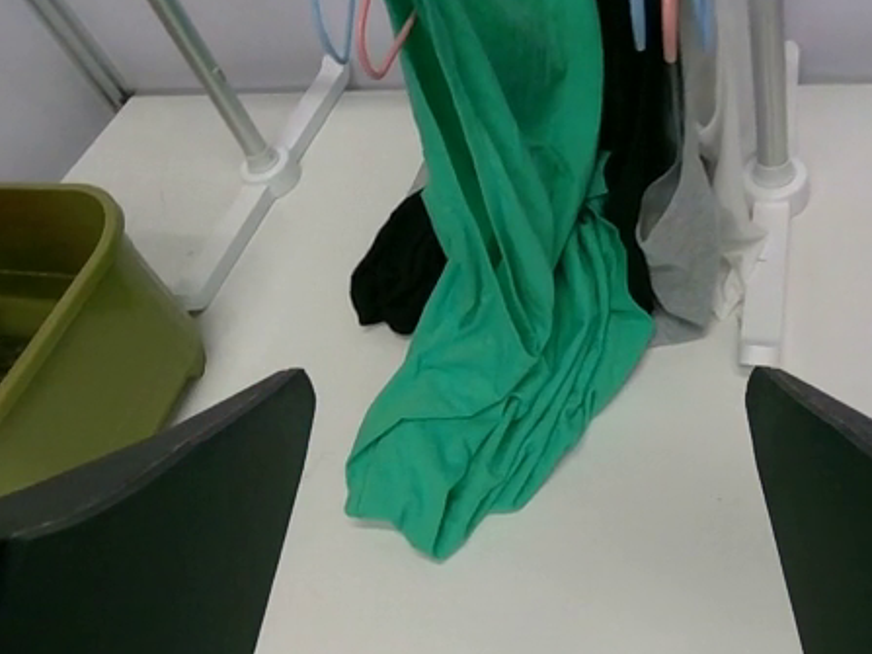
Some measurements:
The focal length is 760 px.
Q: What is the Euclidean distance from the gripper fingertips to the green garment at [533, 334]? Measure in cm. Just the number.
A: 38.6
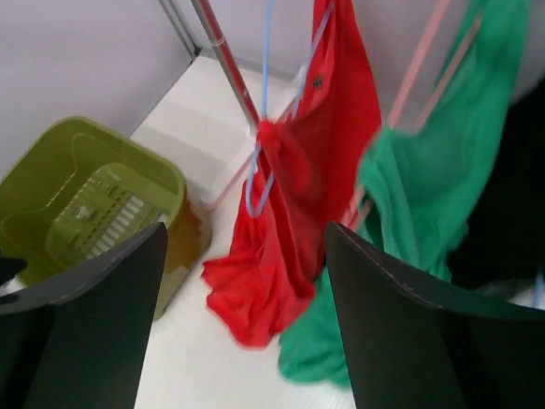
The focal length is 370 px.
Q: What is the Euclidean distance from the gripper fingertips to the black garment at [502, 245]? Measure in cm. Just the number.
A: 35.2
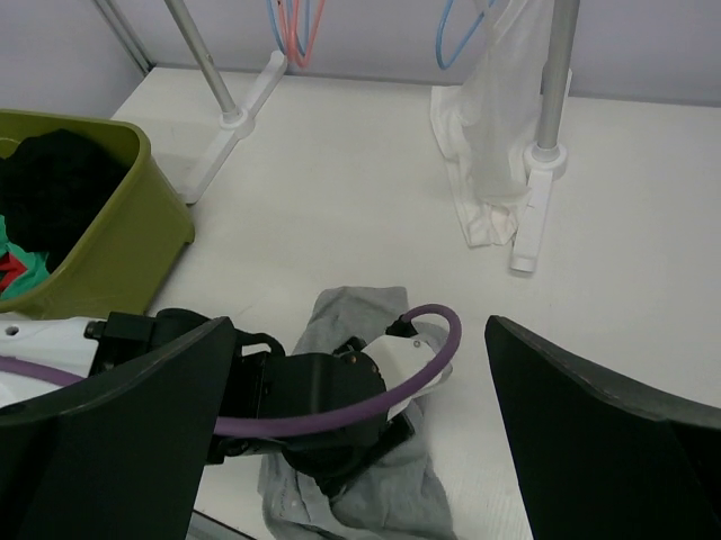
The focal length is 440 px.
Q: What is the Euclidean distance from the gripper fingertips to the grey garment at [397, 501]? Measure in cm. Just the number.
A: 32.3
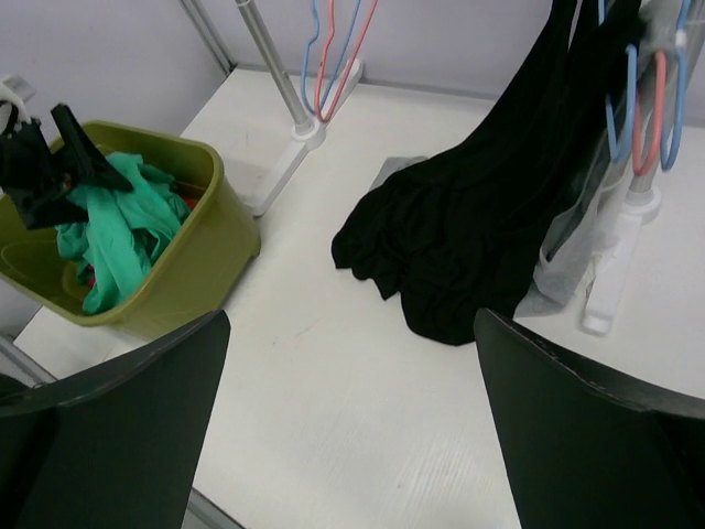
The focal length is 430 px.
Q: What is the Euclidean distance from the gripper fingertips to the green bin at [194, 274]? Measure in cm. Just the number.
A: 44.8
